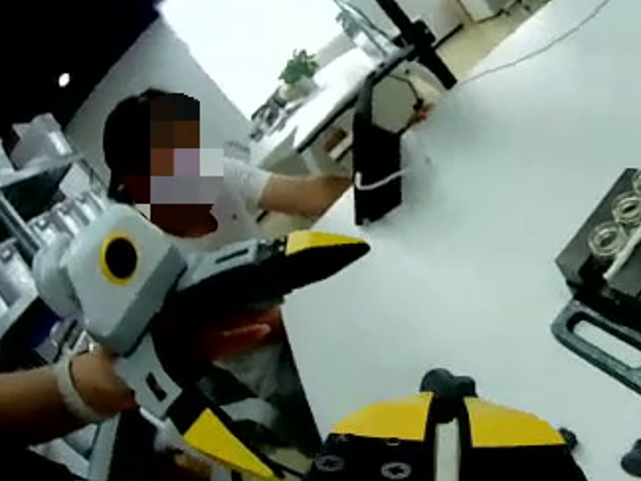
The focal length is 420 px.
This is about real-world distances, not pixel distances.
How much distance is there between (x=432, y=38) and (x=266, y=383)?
88.6cm

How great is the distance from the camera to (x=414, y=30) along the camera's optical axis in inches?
31.93

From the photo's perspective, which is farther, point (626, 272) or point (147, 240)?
point (147, 240)

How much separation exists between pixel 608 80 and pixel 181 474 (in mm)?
1999

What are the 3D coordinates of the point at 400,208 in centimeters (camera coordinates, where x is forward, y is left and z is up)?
(50.7, -9.8, 3.9)

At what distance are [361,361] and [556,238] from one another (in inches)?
7.79

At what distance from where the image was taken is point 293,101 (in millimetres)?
3317

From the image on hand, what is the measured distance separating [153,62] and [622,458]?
184.32 inches

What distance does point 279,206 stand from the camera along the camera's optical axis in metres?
0.943

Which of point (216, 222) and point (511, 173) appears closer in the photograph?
point (511, 173)

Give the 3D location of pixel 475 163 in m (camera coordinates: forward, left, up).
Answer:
(0.441, -0.173, 0.086)

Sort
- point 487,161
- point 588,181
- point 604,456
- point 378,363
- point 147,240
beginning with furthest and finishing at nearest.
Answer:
point 487,161, point 378,363, point 588,181, point 147,240, point 604,456

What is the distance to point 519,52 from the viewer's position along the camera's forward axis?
581 millimetres

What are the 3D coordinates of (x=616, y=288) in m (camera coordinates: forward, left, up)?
(0.162, -0.137, -0.027)

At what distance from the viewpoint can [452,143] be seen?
52.6 cm

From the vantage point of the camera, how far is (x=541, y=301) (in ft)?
0.820

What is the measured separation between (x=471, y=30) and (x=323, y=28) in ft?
5.588

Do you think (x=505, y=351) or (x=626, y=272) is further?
(x=505, y=351)

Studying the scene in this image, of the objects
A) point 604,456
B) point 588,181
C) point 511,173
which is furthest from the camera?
point 511,173

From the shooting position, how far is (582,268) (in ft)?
0.617

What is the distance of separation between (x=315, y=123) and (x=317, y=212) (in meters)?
0.201

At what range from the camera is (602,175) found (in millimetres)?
272

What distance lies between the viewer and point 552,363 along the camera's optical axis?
8.37 inches
